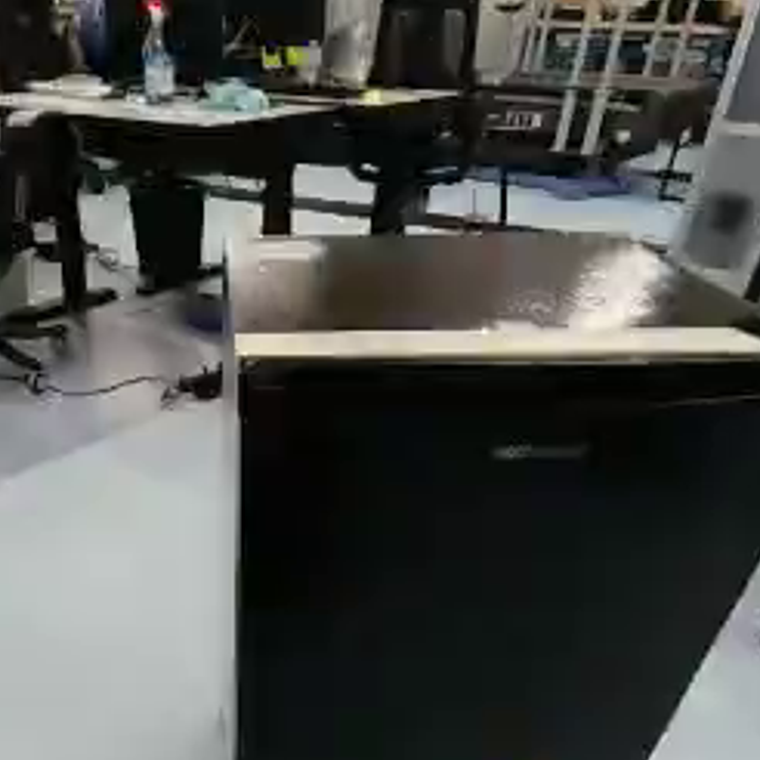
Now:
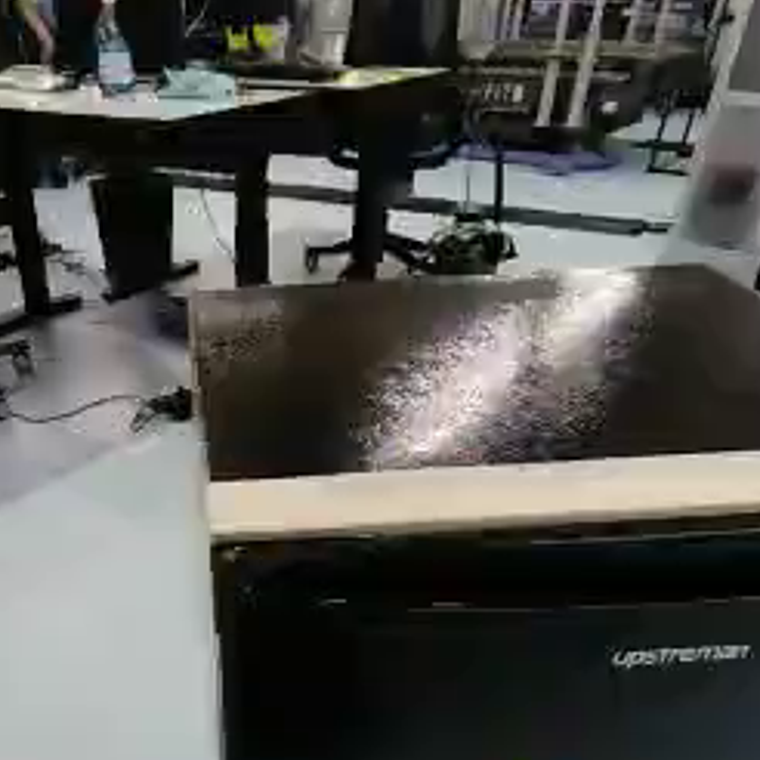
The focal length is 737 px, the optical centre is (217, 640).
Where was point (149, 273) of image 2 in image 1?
[180, 272]
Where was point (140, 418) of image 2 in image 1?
[167, 396]
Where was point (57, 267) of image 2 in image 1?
[94, 264]
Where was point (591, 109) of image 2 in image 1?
[605, 138]
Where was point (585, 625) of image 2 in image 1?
[475, 423]
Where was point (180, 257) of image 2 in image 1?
[208, 259]
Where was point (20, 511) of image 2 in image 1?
[57, 468]
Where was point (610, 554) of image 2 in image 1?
[491, 376]
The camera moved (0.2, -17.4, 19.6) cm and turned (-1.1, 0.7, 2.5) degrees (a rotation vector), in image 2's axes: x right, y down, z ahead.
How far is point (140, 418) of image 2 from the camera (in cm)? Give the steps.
Match in image 1: (167, 396)
Lens distortion: small
With the camera's turn undone = (167, 396) rotated by (1.1, -0.7, -2.5) degrees = (147, 383)
Shift in y = 383 − 418 = -35 px
Pixels from centre = 383 − 640 = -257 px
Depth = (focal length × move down − pixels from centre × move ahead) ÷ shift = (737 × (-17.4) − (-257) × 19.6) ÷ (-35) = (-12823.8 − (-5037.2)) ÷ (-35) = -7786.6 ÷ (-35) = 222.5 cm
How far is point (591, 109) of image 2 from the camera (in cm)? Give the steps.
Match in image 1: (605, 138)
Lens distortion: too large to triangulate
Depth by eye ≈ 503.5 cm
